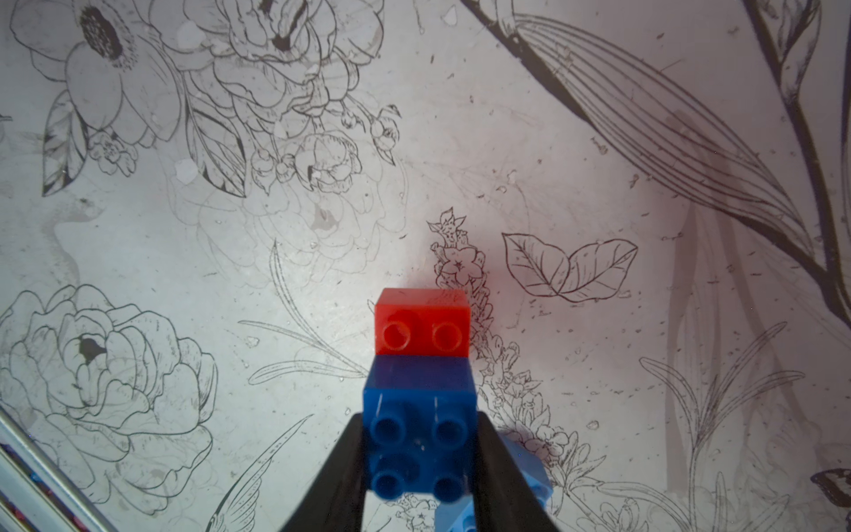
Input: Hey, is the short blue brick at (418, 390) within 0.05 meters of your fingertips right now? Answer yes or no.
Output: yes
